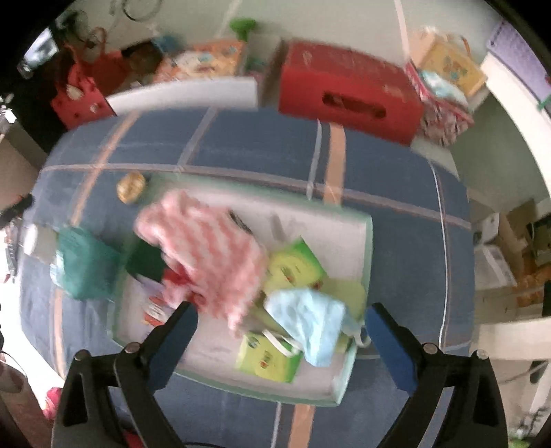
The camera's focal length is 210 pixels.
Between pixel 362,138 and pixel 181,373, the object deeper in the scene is pixel 362,138.
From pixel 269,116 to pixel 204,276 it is 30 cm.
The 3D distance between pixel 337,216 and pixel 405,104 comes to 35 cm.
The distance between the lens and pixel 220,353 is 22 cm.
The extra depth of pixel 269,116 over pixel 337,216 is 7 cm.
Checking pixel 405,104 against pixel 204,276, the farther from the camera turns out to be pixel 405,104.
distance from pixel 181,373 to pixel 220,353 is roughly 6 cm
